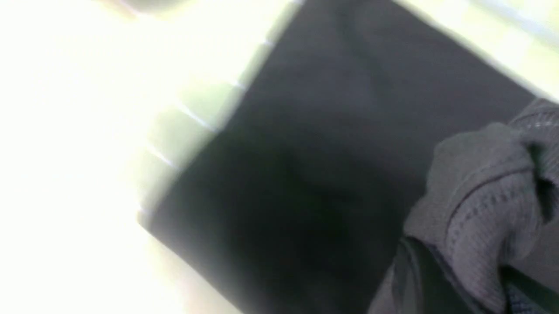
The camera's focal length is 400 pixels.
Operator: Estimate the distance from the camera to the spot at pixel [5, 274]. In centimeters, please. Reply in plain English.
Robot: Around 30.2cm.
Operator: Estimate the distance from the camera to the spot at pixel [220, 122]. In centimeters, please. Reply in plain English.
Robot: Around 29.6cm.
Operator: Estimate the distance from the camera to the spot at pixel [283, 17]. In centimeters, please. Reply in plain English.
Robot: Around 30.2cm.
